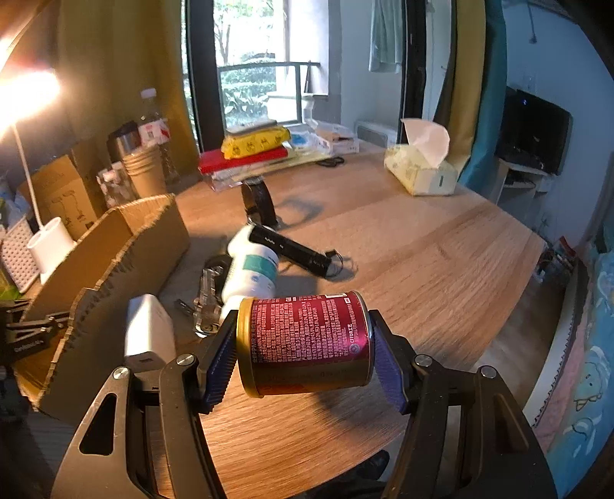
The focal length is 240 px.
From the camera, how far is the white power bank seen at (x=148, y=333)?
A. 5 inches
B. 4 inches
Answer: A.
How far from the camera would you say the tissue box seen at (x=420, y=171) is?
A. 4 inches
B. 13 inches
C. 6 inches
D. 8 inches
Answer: B.
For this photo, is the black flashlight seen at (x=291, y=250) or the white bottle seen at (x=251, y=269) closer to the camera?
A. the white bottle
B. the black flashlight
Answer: A.
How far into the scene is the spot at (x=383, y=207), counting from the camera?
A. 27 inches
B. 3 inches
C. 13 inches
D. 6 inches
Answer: C.
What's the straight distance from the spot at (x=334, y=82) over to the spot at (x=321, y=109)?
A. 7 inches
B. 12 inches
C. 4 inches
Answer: B.
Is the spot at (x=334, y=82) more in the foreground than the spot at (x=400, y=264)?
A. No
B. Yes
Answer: A.
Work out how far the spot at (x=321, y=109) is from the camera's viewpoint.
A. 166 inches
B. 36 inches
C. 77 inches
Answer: C.
